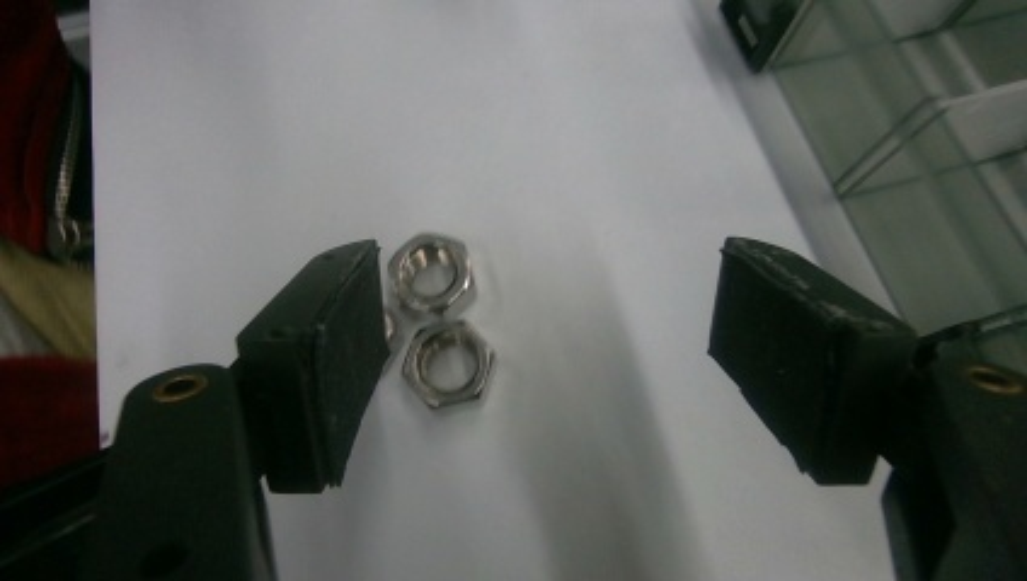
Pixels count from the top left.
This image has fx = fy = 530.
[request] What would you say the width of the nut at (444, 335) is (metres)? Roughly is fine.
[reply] 0.02
